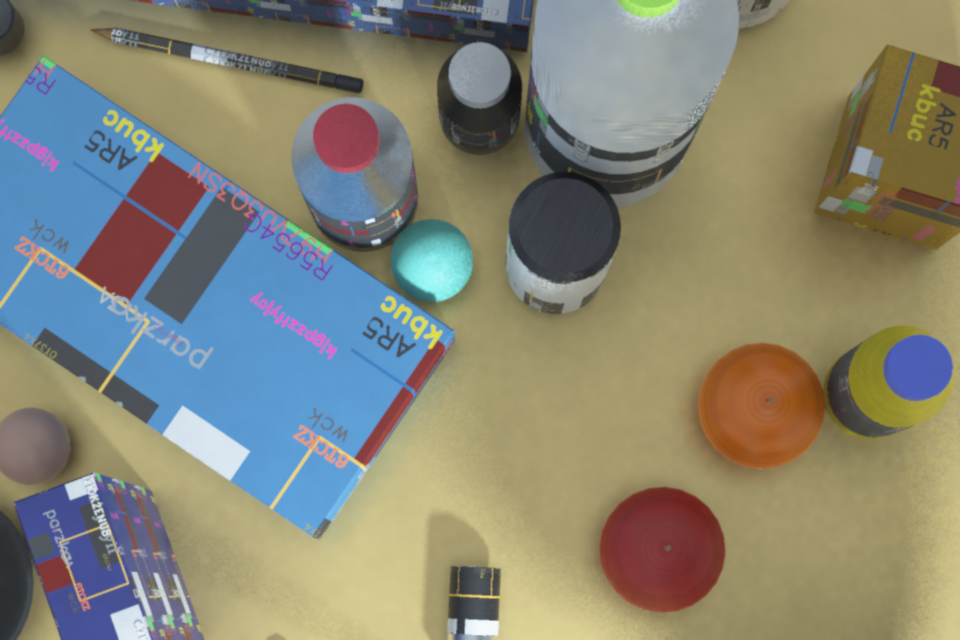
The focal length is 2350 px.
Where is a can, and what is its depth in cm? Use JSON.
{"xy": [561, 241], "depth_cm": 110.2}
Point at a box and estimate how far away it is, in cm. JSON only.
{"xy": [200, 303], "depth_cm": 118.6}
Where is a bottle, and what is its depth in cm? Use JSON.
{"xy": [356, 173], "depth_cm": 109.0}
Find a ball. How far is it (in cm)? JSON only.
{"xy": [431, 260], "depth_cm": 119.3}
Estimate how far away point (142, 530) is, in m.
1.128
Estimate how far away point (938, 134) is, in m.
1.122
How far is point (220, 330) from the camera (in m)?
1.184
